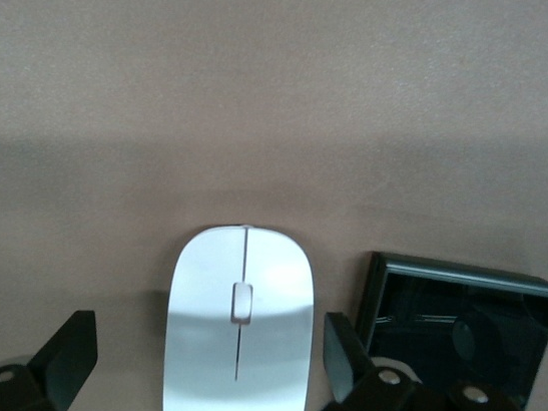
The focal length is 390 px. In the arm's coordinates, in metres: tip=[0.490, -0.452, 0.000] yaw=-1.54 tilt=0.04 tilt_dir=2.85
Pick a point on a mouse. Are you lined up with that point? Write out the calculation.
Mouse: pixel (241, 294)
Going straight down, the gripper lands at: (210, 335)
Gap right in the image ≈ 0.014 m
Gap up in the image ≈ 0.025 m
Image right, in the arm's axes = (cos(yaw), sin(yaw)) = (cos(-1.54), sin(-1.54)) = (0.031, -1.000)
Image up, in the arm's axes = (-sin(yaw), cos(yaw)) = (1.000, 0.031)
Move = gap right * image right + gap up * image up = 0.014 * (0.031, -1.000) + 0.025 * (1.000, 0.031) = (0.025, -0.013) m
Target = tip + move = (0.490, -0.452) + (0.025, -0.013) = (0.515, -0.465) m
Length of the move = sqrt(0.025^2 + (-0.013)^2) = 0.028 m
Lined up (within 0.02 m)? 0.028 >= 0.02, so no
